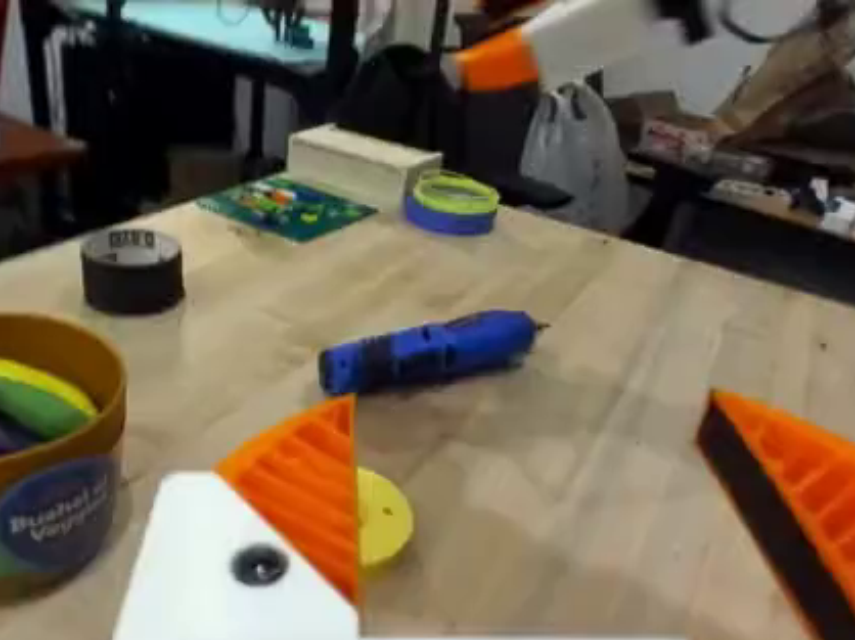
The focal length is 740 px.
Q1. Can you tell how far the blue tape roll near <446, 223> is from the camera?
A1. Depth: 0.903 m.

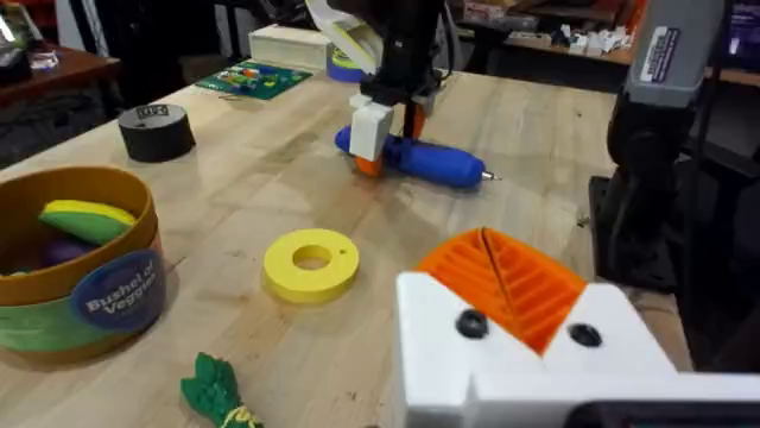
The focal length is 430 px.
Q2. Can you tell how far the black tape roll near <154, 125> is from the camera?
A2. Depth: 0.559 m.

